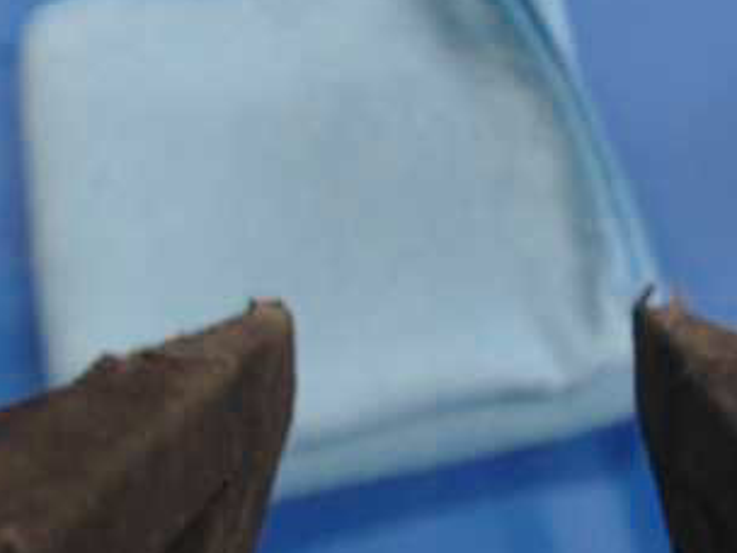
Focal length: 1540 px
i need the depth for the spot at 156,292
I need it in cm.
37.7 centimeters
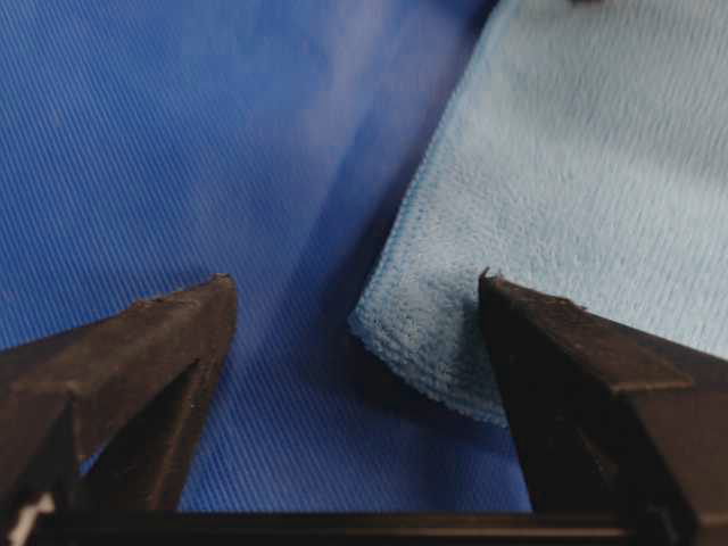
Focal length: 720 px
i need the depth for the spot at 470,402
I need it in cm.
15.9 centimeters
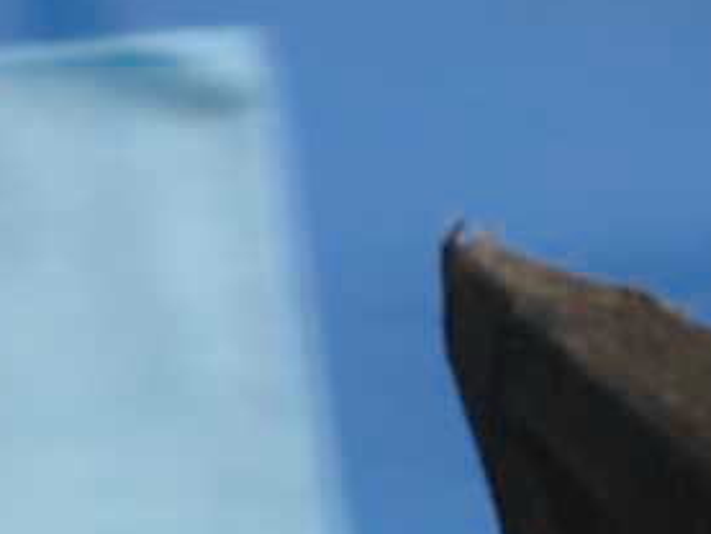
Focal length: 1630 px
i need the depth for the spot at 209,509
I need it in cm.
30.9 centimeters
